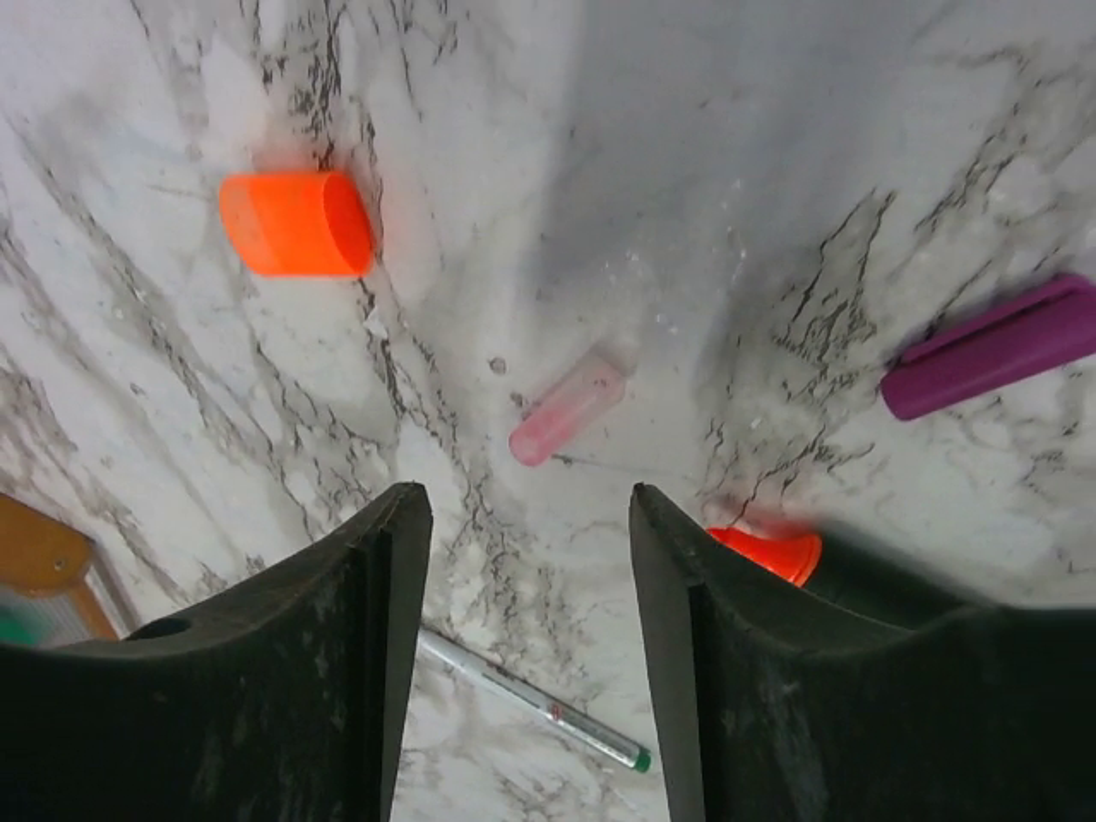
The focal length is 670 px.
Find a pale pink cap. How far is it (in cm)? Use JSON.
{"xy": [569, 408], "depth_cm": 18.4}
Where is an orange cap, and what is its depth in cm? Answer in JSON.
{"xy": [297, 223], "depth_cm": 15.4}
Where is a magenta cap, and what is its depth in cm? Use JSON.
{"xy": [994, 348], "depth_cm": 12.4}
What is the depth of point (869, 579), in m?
0.175
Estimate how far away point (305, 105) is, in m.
0.150
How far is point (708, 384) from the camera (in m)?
0.163
